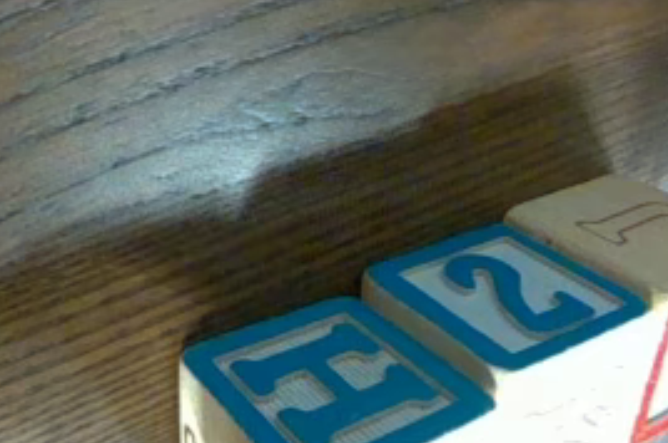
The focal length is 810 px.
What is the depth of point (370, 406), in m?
0.097
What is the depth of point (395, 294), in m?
0.113
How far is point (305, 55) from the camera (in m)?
0.101
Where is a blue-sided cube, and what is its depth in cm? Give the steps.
Pixel: (337, 394)
Endpoints: (200, 435), (437, 356)
Size in the image = √((437 - 200)² + (435 - 356)²) = 250 px
Real size ≈ 3.2 cm
Depth = focal length · real size / size in the image = 810 · 3.2 / 250 = 10.4 cm
